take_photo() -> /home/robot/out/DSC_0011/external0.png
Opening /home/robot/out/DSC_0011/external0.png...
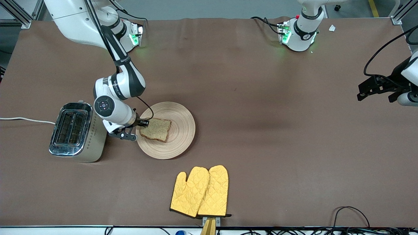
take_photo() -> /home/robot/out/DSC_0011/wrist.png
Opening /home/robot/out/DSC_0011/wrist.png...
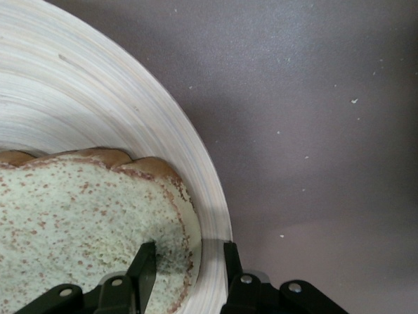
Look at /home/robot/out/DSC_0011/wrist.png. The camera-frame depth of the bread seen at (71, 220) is 16 centimetres.
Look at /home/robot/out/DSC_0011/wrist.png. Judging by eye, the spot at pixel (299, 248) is 21 centimetres from the camera.
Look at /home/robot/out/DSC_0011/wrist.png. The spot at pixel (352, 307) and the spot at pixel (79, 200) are 23 centimetres apart.
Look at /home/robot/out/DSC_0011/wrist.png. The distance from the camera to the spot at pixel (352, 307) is 23 centimetres.
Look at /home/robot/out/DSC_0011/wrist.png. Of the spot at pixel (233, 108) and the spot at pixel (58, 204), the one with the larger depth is the spot at pixel (233, 108).
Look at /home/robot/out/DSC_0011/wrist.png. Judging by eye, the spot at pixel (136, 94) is 14 centimetres from the camera.
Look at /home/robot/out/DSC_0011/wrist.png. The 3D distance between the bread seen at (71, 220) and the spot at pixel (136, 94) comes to 8 centimetres.
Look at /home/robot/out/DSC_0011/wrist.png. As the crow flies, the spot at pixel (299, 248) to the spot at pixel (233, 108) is 12 centimetres.
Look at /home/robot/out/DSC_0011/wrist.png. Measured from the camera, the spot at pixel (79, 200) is 15 centimetres away.
